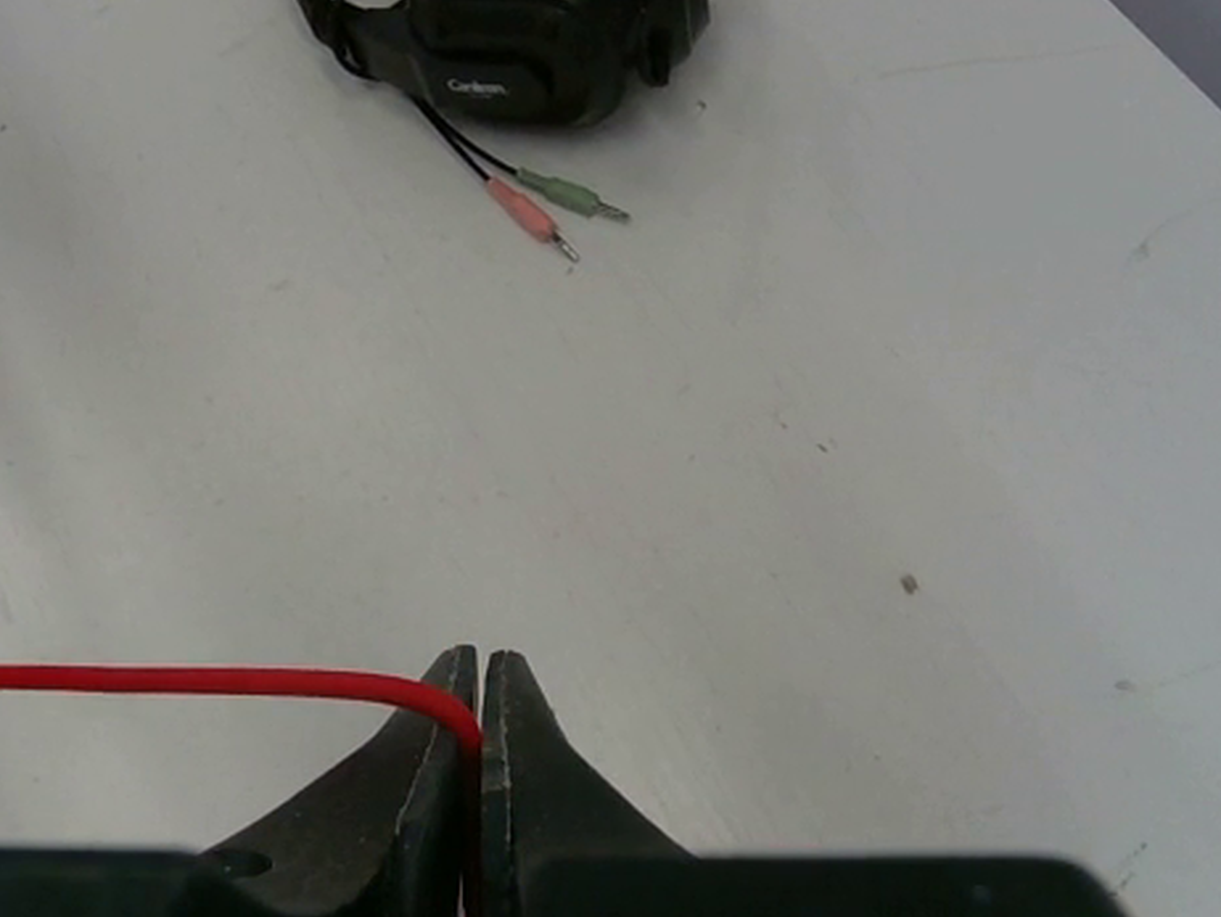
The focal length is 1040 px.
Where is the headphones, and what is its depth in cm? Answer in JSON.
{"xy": [529, 17], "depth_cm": 34.9}
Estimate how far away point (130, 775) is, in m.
0.34
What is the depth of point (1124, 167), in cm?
39.2
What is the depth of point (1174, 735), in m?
0.33
